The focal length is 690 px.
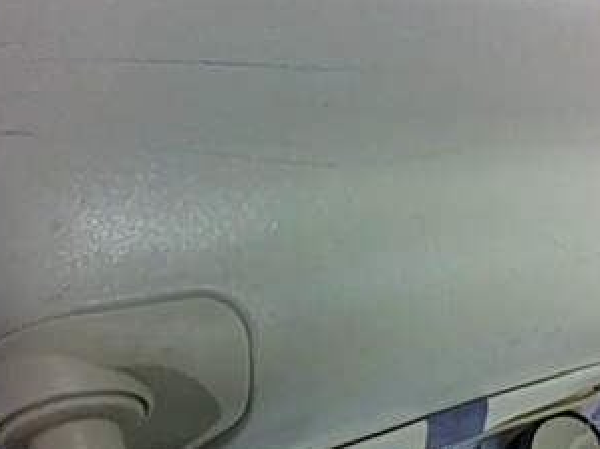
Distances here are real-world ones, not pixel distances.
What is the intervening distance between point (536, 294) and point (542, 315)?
1.2cm

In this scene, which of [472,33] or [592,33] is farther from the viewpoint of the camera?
[592,33]

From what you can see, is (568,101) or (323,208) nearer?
(323,208)

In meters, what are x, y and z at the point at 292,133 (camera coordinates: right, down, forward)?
(-0.002, -0.026, 0.193)

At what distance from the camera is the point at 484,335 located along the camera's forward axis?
222mm

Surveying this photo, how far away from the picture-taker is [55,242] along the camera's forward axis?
6.16 inches

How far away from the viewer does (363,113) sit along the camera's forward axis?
0.208 meters

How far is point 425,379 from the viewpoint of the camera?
0.222 meters

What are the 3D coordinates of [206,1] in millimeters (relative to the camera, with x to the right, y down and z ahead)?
(-32, -74, 220)

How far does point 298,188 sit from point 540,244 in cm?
8.7

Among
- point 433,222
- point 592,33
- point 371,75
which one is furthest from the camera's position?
point 592,33

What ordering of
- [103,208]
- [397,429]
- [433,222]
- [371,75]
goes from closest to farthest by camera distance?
[103,208], [433,222], [371,75], [397,429]

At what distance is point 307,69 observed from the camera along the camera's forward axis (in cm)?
21.2

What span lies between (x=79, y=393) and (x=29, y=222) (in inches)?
1.66

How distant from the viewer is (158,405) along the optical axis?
170 mm

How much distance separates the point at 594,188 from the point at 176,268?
0.497 ft

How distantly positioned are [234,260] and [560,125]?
13.9 centimetres

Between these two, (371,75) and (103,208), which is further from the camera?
(371,75)

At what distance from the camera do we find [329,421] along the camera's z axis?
212mm

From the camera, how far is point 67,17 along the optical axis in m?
0.197

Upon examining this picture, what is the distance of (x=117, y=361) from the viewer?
0.160 m

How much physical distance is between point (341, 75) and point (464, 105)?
0.044m

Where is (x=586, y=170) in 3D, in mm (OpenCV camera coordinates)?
(102, -20, 230)
